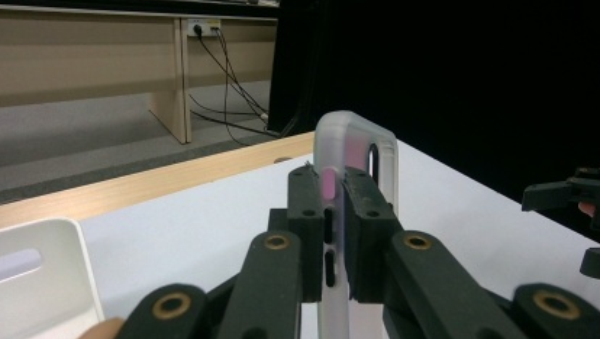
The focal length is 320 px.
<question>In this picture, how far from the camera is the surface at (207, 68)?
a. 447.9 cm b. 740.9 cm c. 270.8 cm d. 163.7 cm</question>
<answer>d. 163.7 cm</answer>
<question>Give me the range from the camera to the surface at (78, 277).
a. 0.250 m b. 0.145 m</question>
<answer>a. 0.250 m</answer>
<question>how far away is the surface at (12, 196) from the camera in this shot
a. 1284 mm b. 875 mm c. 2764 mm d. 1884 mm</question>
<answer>a. 1284 mm</answer>
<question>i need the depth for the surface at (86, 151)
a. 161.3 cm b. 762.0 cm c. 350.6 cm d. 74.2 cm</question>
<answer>a. 161.3 cm</answer>
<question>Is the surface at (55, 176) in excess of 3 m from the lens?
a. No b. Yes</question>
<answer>a. No</answer>
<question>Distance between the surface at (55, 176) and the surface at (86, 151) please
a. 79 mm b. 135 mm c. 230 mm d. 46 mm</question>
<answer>c. 230 mm</answer>
